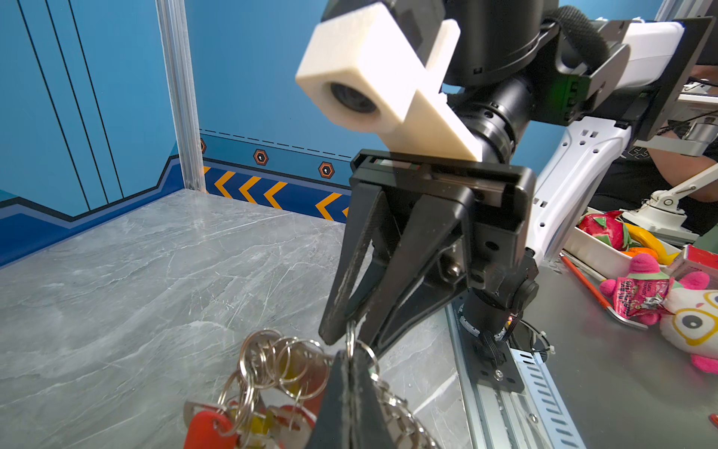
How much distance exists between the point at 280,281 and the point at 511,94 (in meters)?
0.411

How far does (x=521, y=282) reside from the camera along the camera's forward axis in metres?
0.332

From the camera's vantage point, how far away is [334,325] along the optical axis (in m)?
0.127

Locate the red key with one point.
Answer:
[209,427]

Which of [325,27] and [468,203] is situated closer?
[325,27]

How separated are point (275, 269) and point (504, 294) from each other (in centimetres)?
37.6

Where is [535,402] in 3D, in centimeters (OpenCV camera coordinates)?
(24.2, 22.2, 32.6)

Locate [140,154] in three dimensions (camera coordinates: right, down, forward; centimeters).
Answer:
(-51.9, -15.1, 62.0)

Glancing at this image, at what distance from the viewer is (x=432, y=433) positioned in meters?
0.280

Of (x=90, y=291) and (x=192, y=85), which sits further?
(x=192, y=85)

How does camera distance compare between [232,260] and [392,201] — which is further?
[232,260]

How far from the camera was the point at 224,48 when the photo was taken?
0.630m

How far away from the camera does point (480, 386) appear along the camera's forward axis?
1.096 ft

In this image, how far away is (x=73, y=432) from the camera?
238 mm

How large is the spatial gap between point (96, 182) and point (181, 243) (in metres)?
0.239

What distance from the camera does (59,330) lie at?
319 millimetres

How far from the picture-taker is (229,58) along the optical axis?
0.638m

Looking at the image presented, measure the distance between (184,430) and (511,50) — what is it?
396 mm
